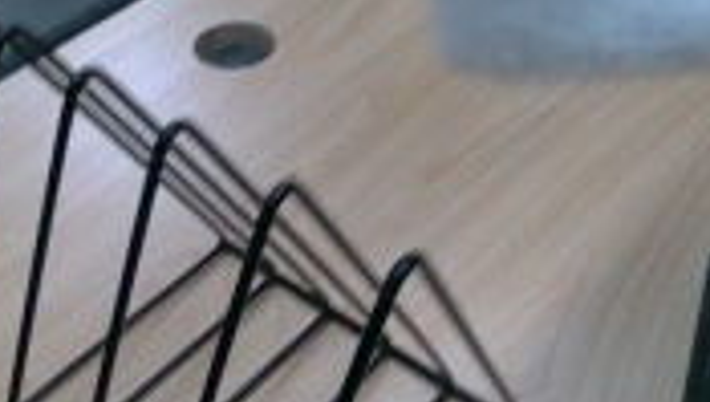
(1) Any idea how far the spot at <630, 188> is from the rack @ <168, 371>?
Solution: 9.4 inches
(2) For the log: distance between the spot at <38, 115> and the spot at <610, 306>?
Solution: 12.3 inches
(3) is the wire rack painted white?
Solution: No, the wire rack is black.
(4) what is distance of the rack @ <168, 371> to the camera
Solution: 14.1 inches
(5) Depth of the spot at <610, 306> from the viewer?
Solution: 15.5 inches
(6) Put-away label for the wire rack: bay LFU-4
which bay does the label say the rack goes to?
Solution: The label says it goes to bay LFU-4.
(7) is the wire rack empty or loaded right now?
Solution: The part of the rack in view is empty.
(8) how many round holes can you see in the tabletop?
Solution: Just one.
